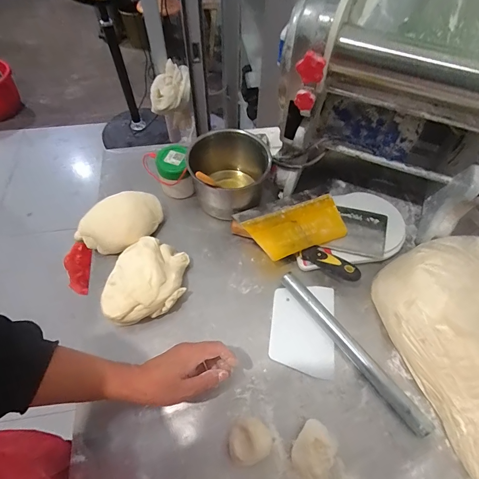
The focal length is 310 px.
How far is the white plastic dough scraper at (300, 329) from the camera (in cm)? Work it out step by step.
Edge pixels: (311, 286), (311, 376)
Physical size ≈ 15.1 cm
Size in the image = 376 − 286 = 90 px
Depth = focal length × physical size / size in the image = 310 × 15.1 / 90 = 52.0 cm
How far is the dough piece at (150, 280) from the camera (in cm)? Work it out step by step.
Edge pixels: (158, 239), (116, 323)
Physical size ≈ 15.9 cm
Size in the image = √((158 − 116)² + (323 − 239)²) = 94 px
Depth = focal length × physical size / size in the image = 310 × 15.9 / 94 = 52.4 cm
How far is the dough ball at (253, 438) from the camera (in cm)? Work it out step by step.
Edge pixels: (249, 417), (249, 465)
Physical size ≈ 6.4 cm
Size in the image = 465 − 417 = 48 px
Depth = focal length × physical size / size in the image = 310 × 6.4 / 48 = 41.3 cm
